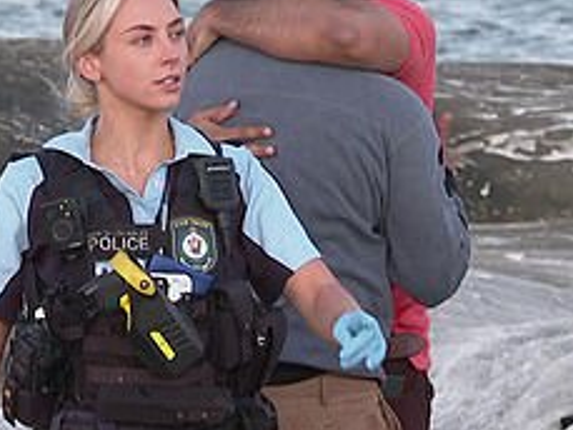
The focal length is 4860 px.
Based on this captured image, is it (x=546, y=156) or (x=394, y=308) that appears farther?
(x=546, y=156)

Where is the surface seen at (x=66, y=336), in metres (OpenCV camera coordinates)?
(-0.34, 0.19, 7.56)

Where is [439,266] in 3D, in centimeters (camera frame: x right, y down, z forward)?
(27, 9, 847)

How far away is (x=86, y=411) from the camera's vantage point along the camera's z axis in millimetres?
7643

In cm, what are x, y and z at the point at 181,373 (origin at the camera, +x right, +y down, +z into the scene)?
(-16, 25, 755)

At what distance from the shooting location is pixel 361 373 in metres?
8.54

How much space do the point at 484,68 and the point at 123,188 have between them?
20.3 meters

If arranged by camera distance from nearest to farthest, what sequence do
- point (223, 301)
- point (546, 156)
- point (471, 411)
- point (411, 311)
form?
point (223, 301) → point (411, 311) → point (471, 411) → point (546, 156)

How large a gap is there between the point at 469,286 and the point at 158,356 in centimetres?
1087

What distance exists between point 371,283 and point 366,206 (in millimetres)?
165

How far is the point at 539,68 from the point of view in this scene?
2799cm

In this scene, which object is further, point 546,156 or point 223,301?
point 546,156

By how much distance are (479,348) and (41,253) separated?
26.2 feet

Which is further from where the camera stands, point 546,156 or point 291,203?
point 546,156

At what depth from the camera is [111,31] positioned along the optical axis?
7744 mm

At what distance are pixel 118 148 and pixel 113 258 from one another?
339 mm

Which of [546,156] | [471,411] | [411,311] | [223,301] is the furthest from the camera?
[546,156]

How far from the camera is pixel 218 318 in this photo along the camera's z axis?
298 inches

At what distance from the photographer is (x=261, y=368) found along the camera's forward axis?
25.2ft

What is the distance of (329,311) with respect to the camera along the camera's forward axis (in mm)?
7758

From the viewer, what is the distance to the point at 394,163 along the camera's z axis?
8412 millimetres

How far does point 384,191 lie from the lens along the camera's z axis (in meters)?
8.46

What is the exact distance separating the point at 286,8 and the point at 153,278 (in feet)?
3.60
